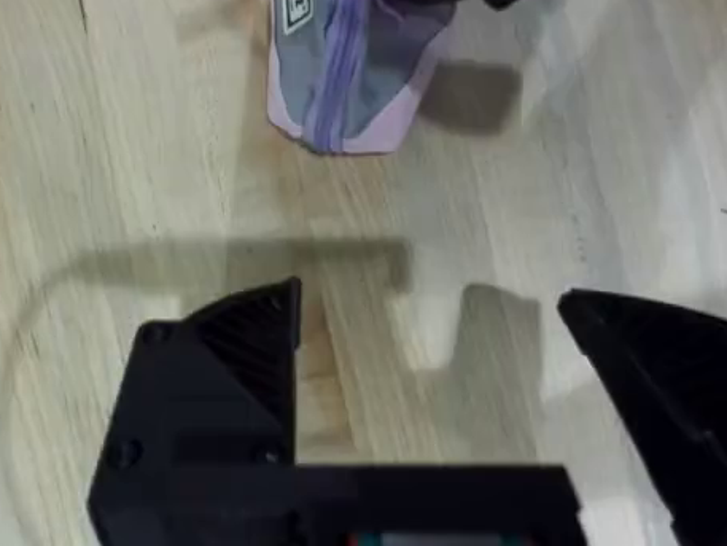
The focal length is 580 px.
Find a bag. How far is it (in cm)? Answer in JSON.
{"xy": [358, 43], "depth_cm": 23.2}
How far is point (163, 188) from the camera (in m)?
0.298
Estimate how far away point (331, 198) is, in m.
0.301
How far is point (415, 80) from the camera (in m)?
0.273
